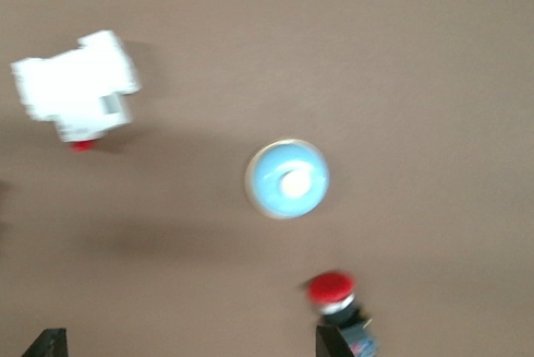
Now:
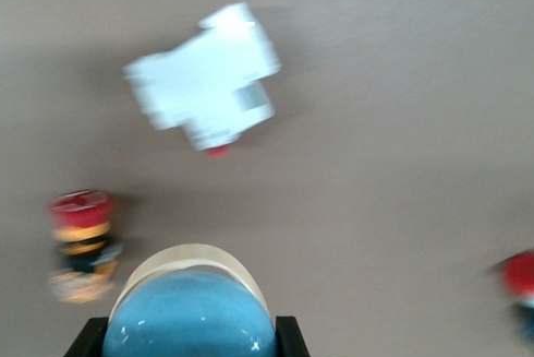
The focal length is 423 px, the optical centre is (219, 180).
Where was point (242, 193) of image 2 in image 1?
[101, 192]
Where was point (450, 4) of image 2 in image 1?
[276, 65]
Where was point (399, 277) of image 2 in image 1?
[228, 285]
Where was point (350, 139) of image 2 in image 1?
[195, 158]
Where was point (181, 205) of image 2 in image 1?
[46, 196]
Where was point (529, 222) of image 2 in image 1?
[330, 246]
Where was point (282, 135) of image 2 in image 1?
[141, 147]
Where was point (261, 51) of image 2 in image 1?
[125, 70]
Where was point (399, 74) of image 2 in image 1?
[236, 111]
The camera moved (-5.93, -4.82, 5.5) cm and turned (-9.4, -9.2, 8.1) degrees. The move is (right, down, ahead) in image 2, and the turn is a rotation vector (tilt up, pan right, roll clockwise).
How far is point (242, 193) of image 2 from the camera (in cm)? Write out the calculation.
Match in image 1: (101, 192)
Lens distortion: small
Corrected for the turn = (101, 192) rotated by (9.4, 9.2, -8.1) degrees = (169, 134)
Shift in x = 169 - 242 = -73 px
Pixels from centre = 169 - 219 = -50 px
Depth = (focal length · move right - pixels from centre · move ahead) / shift = (423 · (-5.93) - (-50) · 5.5) / (-73) = (-2508.39 - (-275)) / (-73) = -2233.39 / (-73) = 30.6 cm
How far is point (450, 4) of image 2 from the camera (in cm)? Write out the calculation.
Match in image 1: (276, 65)
Lens distortion: small
Corrected for the turn = (276, 65) rotated by (9.4, 9.2, -8.1) degrees = (329, -32)
Shift in x = 329 - 450 = -121 px
Pixels from centre = 329 - 219 = 110 px
Depth = (focal length · move right - pixels from centre · move ahead) / shift = (423 · (-5.93) - 110 · 5.5) / (-121) = (-2508.39 - 605) / (-121) = -3113.39 / (-121) = 25.7 cm
